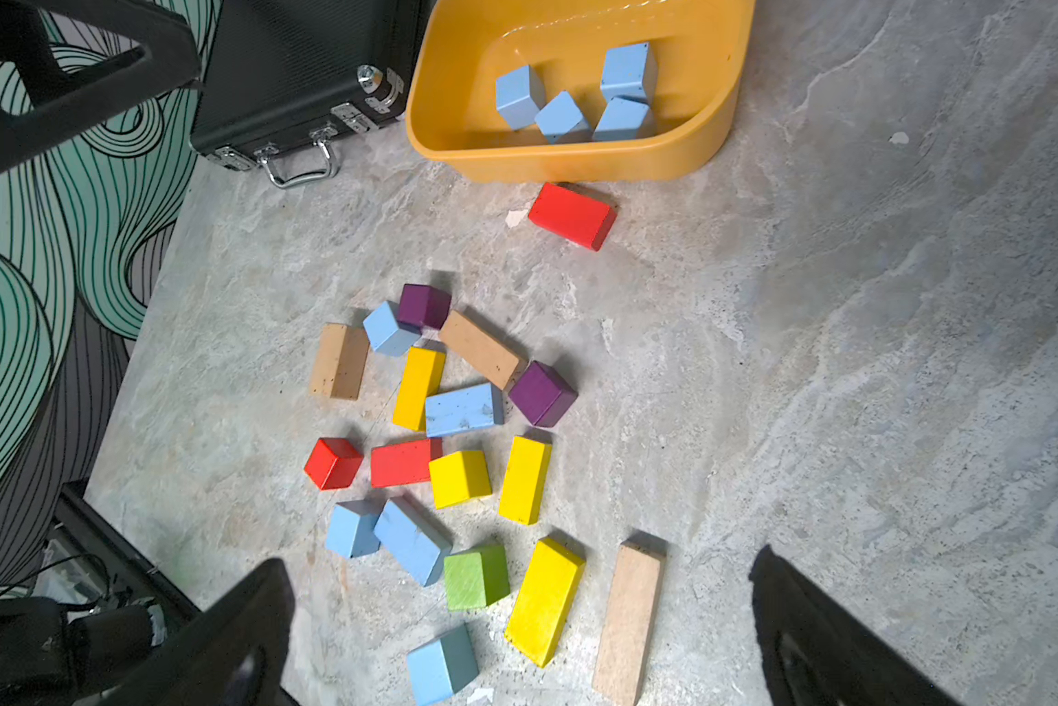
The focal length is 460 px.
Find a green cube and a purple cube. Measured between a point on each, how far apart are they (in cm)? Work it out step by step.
Green cube: at (473, 569), depth: about 29.8 cm
Purple cube: at (542, 394), depth: about 30.1 cm
Difference across the image: about 11.4 cm
Depth difference = 30.1 - 29.8 = 0.3 cm
Total distance = sqrt(difference across the image^2 + depth difference^2) = sqrt(11.4^2 + 0.3^2) = 11.4 cm
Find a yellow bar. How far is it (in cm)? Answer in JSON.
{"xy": [423, 371], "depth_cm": 36.8}
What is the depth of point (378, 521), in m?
0.352
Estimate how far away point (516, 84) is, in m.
0.368
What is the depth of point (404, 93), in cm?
45.7
